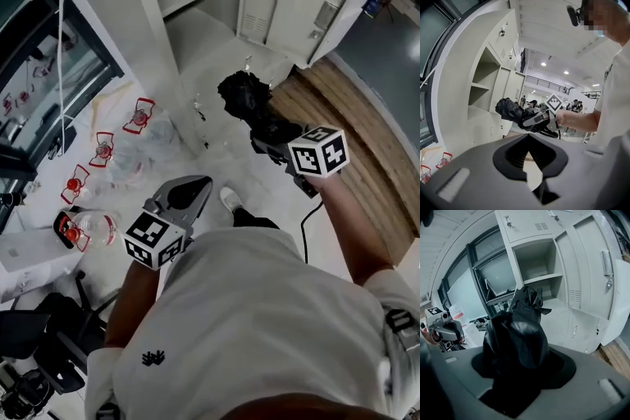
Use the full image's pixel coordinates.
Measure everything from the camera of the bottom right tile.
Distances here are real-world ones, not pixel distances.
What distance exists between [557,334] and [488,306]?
4.357ft

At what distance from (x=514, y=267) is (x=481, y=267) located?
4.263ft

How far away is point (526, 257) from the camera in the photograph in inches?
20.87

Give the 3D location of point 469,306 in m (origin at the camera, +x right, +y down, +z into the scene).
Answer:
(-1.451, -0.214, 1.298)

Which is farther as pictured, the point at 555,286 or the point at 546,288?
the point at 546,288

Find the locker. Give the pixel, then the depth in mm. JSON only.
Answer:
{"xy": [536, 259], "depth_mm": 538}

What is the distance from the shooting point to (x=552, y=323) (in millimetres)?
413

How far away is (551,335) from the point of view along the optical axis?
458mm

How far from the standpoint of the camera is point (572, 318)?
378mm

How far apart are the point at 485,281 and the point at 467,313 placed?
3.666 ft

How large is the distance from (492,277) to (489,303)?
571 millimetres

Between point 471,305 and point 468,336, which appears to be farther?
point 471,305

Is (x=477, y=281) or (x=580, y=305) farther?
(x=477, y=281)

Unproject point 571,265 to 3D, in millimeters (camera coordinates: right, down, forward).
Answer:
(230, -239, 212)

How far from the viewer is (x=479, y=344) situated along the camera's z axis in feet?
3.33

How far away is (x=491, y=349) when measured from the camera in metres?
0.07

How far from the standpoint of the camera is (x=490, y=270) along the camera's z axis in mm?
996

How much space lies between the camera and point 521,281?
0.32 m
